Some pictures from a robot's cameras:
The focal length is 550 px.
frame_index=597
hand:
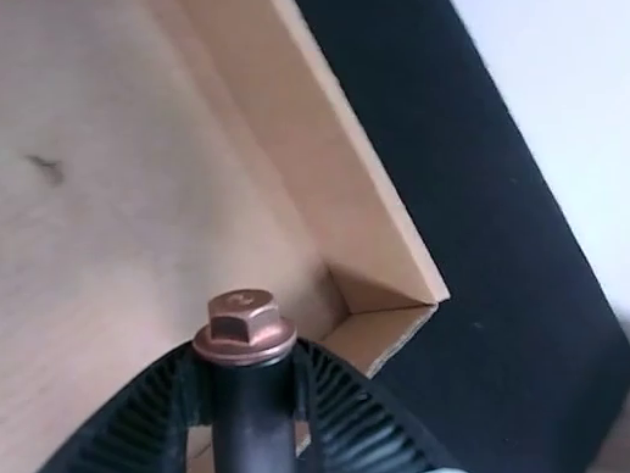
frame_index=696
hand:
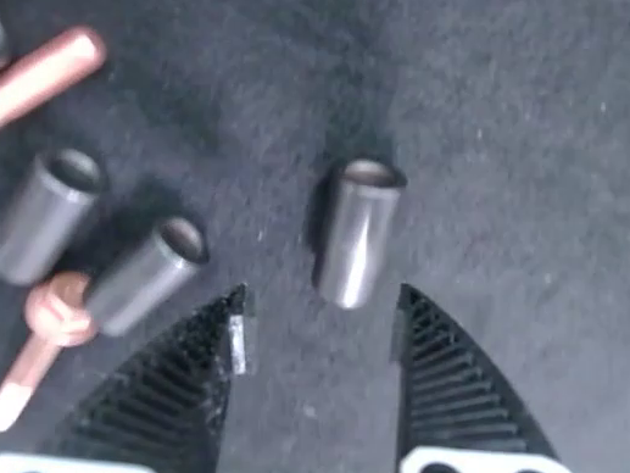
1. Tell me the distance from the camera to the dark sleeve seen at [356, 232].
About 5.5 inches
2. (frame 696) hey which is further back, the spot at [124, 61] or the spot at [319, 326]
The spot at [319, 326]
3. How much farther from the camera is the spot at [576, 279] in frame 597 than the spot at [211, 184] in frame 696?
6.4 inches
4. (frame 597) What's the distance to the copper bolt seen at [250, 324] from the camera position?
About 4.0 inches
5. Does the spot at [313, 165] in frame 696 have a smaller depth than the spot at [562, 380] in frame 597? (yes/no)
Yes
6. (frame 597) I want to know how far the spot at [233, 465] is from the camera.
About 4.5 inches
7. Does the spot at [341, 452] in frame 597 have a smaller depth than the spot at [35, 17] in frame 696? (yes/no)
Yes
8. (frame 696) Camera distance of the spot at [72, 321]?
About 5.8 inches
